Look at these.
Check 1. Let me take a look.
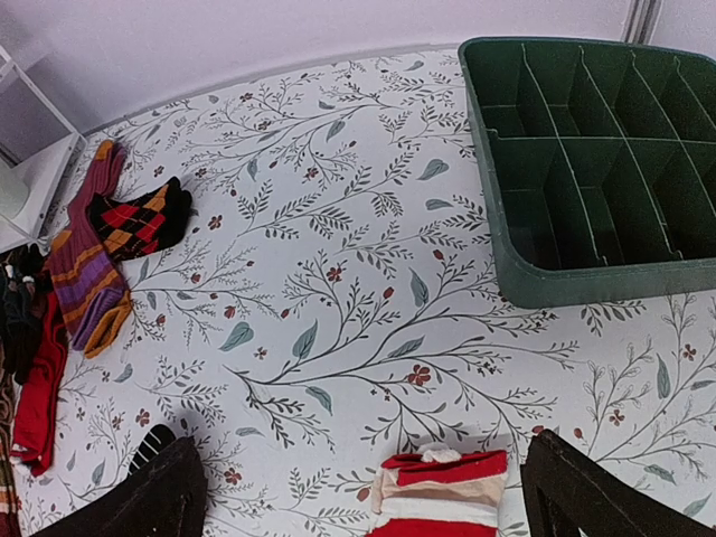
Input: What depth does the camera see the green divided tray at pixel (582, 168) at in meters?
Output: 0.274 m
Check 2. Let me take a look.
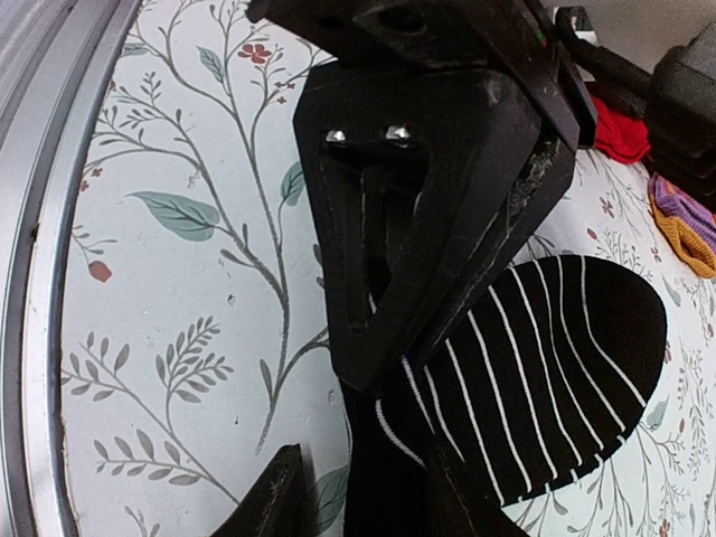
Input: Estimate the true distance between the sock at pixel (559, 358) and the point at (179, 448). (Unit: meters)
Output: 0.136 m
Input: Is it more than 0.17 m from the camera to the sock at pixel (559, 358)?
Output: No
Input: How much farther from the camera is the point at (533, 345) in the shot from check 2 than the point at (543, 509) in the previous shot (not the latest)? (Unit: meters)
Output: 0.050 m
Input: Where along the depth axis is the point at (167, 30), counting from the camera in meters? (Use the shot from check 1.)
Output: 0.412 m
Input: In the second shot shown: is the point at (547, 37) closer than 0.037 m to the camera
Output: No
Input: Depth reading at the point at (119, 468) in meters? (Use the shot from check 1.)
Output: 0.266 m
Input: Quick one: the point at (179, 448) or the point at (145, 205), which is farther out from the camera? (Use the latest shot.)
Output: The point at (145, 205)
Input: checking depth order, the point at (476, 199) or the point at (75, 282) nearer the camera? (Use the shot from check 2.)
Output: The point at (476, 199)
